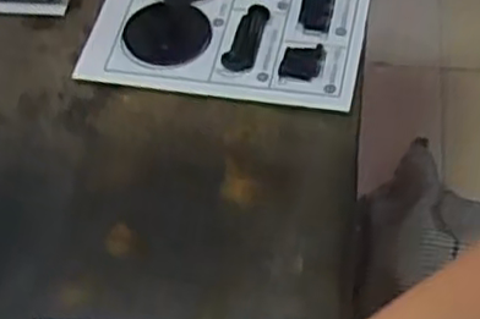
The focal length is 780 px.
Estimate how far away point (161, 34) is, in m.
0.647
